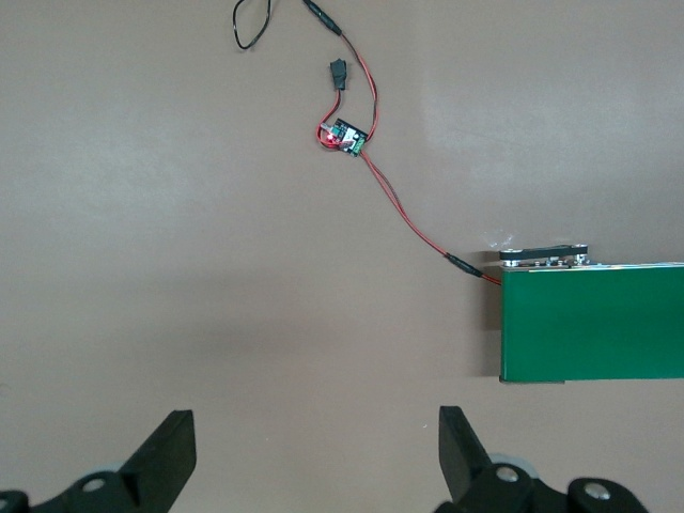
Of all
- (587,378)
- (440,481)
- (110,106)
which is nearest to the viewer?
(587,378)

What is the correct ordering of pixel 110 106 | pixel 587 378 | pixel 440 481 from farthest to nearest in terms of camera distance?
pixel 440 481 → pixel 110 106 → pixel 587 378

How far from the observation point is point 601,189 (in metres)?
0.570

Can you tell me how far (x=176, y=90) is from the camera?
0.583m

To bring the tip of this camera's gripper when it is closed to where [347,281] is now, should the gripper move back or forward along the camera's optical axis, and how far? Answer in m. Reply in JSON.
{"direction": "forward", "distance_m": 0.446}

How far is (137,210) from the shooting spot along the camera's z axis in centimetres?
61.2

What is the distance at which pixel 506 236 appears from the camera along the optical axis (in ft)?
1.927

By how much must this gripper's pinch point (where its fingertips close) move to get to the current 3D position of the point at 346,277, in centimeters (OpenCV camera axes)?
(1.3, -3.8, 44.6)

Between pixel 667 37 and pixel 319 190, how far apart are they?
497mm

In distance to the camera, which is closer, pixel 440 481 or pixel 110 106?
pixel 110 106

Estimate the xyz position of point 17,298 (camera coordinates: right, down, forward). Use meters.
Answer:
(-0.513, 0.059, 0.643)

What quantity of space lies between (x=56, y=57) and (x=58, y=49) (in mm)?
11

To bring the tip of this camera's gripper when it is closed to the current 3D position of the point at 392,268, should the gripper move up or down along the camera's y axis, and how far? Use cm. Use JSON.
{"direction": "up", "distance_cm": 5.1}

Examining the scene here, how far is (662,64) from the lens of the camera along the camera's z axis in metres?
0.541

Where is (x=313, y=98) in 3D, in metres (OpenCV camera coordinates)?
(-0.044, -0.226, 0.575)

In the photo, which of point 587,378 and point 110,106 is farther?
point 110,106

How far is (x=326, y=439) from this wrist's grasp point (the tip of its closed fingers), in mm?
533

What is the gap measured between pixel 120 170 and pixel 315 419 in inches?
18.79

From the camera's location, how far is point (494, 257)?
0.593m

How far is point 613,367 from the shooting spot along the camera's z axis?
53.3cm

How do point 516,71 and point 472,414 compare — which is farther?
point 472,414

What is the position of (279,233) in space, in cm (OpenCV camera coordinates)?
(-9.6, -4.0, 60.6)

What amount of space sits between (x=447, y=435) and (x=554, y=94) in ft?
1.842

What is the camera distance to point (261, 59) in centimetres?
57.0

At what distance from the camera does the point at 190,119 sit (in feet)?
1.930

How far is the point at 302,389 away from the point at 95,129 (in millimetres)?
492

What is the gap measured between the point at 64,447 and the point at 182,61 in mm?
640
